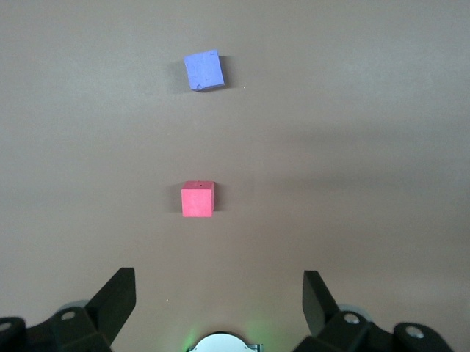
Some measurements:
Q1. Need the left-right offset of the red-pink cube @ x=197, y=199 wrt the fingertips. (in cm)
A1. It's 6.9 centimetres left.

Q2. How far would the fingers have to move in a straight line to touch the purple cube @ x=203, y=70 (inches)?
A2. 17.0 inches in a straight line.

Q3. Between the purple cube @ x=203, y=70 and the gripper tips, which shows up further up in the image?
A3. In the image, the purple cube @ x=203, y=70 appears further up.

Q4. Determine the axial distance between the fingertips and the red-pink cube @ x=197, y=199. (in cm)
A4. 40.6 centimetres.

